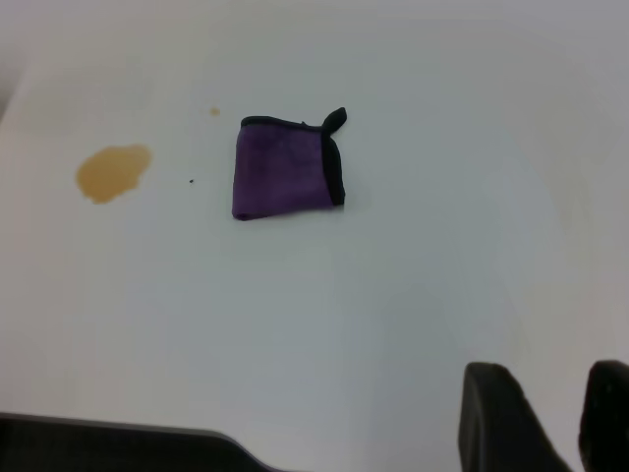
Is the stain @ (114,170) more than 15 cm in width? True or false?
False.
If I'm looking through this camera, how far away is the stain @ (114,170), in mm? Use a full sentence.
From where the picture was taken, the stain @ (114,170) is about 601 mm away.
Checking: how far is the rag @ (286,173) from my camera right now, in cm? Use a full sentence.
Along the camera's viewing axis, the rag @ (286,173) is 57.3 cm out.
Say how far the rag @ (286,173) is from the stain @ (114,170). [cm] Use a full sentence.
The vector from the rag @ (286,173) to the stain @ (114,170) has a length of 17.5 cm.
